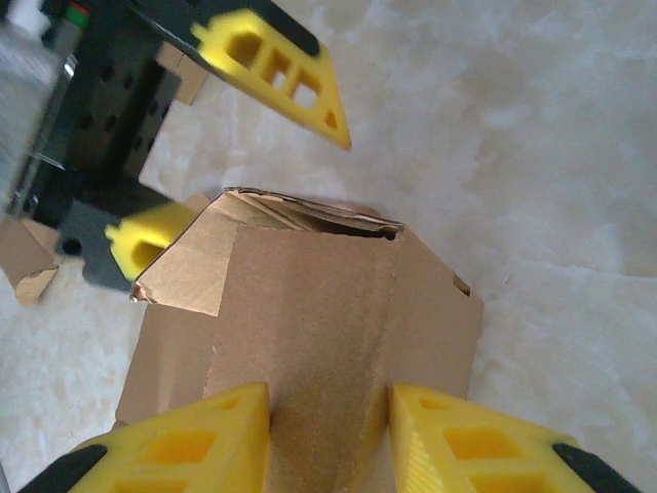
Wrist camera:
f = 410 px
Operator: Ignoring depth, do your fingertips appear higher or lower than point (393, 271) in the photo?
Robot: Lower.
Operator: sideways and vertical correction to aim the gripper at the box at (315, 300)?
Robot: 0.1in left, 0.8in up.
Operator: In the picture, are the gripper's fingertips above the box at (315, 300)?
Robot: No.
